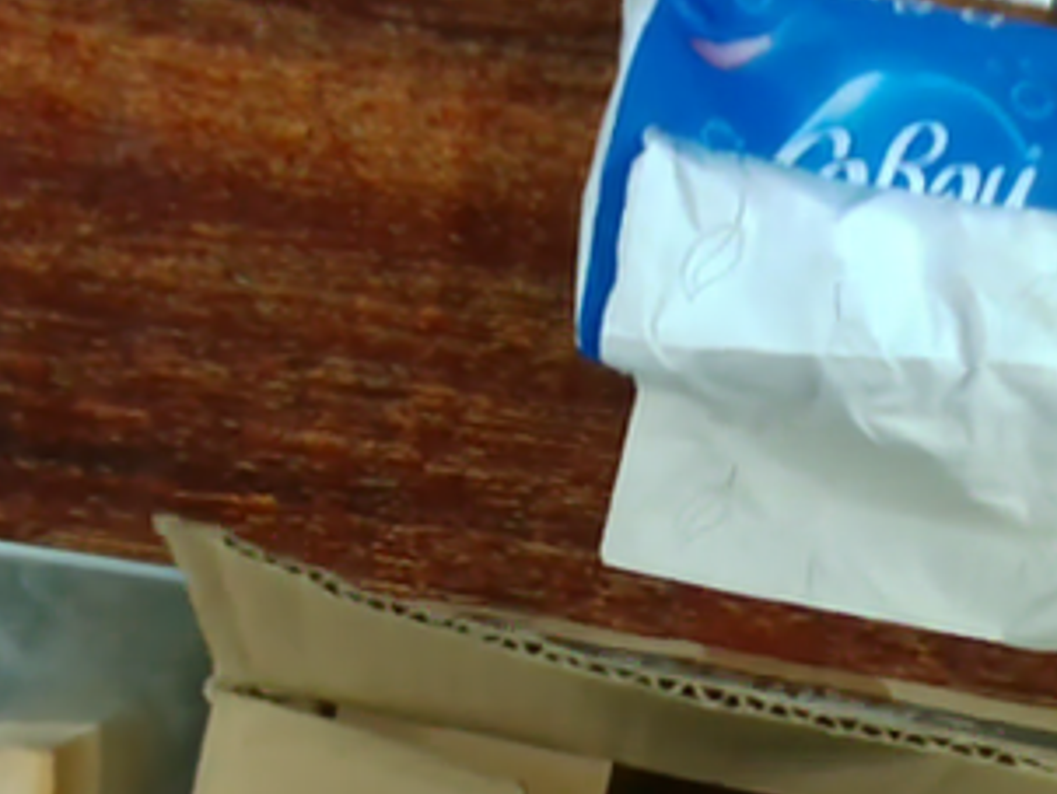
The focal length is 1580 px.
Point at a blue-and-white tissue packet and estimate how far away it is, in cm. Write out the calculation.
Position in the image: (904, 197)
Edges: (828, 606), (946, 9)
Apparent size = sqrt((946 - 828)^2 + (606 - 9)^2) = 609 px
True size: about 15.2 cm
Depth = focal length * true size / apparent size = 1580 * 15.2 / 609 = 39.4 cm
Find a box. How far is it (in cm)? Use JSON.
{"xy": [432, 729], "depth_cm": 26.8}
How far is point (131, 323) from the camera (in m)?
0.412
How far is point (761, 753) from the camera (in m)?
0.246
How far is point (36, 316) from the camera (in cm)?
41.2
